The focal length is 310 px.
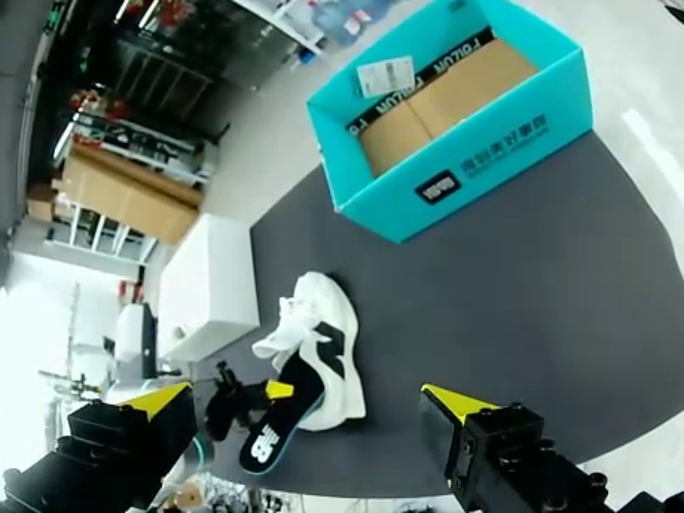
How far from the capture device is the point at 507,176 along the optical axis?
41.2 centimetres

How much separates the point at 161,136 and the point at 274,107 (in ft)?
4.702

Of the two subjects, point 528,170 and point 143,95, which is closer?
point 528,170

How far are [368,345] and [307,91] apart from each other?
8.074 feet

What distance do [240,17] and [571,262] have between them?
13.182ft

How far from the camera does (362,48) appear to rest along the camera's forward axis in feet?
6.769

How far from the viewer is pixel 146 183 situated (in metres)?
2.956

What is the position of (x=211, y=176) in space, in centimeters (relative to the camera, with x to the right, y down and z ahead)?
(-147.6, -95.2, 333.8)

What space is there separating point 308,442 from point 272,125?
266.2cm

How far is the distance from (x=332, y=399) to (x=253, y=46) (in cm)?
384.4

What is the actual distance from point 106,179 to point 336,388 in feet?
11.347

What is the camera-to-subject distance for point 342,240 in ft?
2.042

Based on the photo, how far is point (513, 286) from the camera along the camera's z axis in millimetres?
385

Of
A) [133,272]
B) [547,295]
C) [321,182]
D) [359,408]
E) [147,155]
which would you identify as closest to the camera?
[547,295]

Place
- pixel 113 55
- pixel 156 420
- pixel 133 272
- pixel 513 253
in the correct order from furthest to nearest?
pixel 133 272 > pixel 113 55 > pixel 513 253 > pixel 156 420

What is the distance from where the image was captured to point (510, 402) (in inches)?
13.45

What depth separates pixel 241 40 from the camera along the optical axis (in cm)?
296.9

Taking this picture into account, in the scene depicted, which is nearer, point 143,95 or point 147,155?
point 147,155

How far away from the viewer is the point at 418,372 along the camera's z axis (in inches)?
17.51

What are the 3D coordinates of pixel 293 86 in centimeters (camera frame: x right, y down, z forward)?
(-40.4, -156.8, 257.9)

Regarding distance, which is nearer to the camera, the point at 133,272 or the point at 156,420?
the point at 156,420

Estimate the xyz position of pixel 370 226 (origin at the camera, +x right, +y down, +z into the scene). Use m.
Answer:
(0.043, -0.045, 0.468)

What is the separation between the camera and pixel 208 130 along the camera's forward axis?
153.13 inches
